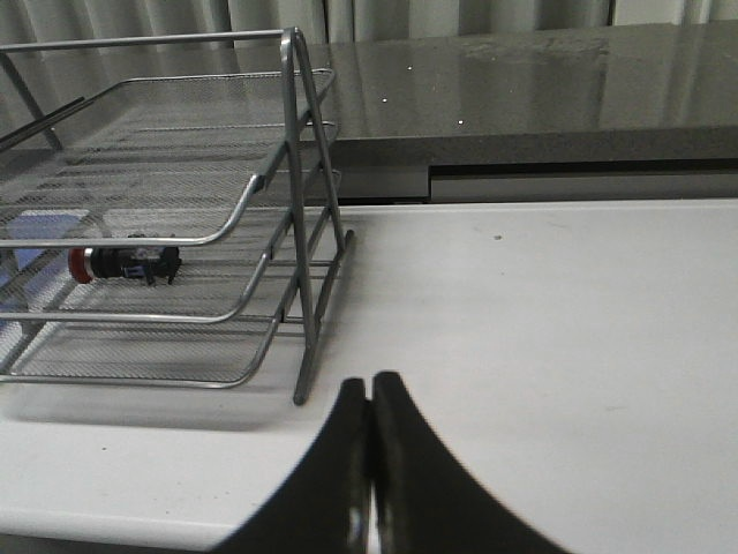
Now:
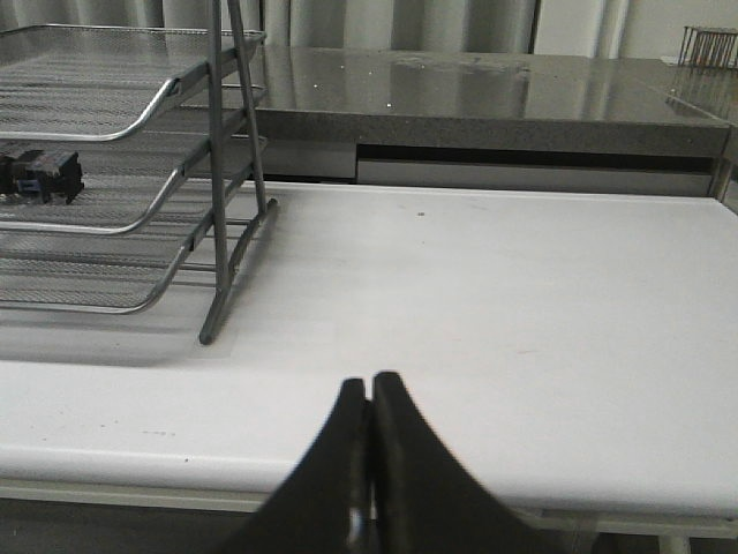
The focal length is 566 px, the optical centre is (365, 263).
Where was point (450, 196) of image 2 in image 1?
[527, 213]
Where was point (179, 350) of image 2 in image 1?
[276, 411]
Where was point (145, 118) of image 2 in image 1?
[234, 221]
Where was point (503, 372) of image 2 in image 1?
[590, 434]
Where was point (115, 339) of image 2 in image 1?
[219, 401]
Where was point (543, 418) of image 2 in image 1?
[633, 489]
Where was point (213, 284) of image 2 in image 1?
[302, 336]
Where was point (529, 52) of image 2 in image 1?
[609, 22]
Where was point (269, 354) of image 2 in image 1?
hidden
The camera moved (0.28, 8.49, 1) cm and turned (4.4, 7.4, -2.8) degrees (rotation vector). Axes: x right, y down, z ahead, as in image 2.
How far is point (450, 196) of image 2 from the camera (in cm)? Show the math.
Same point in image 1: (527, 213)
Lens distortion: small
With the camera's turn undone = (527, 213) rotated by (-4.4, -7.4, 2.8) degrees = (451, 263)
Shift in y = 263 - 196 = 67 px
Pixels from centre = 263 - 263 = 0 px
Depth = (focal length * move down - pixels from centre * move ahead) / shift = (566 * 8.49 - 0 * 1) / 67 = (4805.34 - 0) / 67 = 4805.34 / 67 = 71.7 cm
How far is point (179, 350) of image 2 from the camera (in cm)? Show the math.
Same point in image 1: (276, 411)
Lens distortion: small
With the camera's turn undone = (276, 411) rotated by (-4.4, -7.4, 2.8) degrees = (187, 457)
Shift in y = 457 - 350 = 107 px
Pixels from centre = 457 - 263 = 194 px
Depth = (focal length * move down - pixels from centre * move ahead) / shift = (566 * 8.49 - 194 * 1) / 107 = (4805.34 - 194) / 107 = 4611.34 / 107 = 43.1 cm
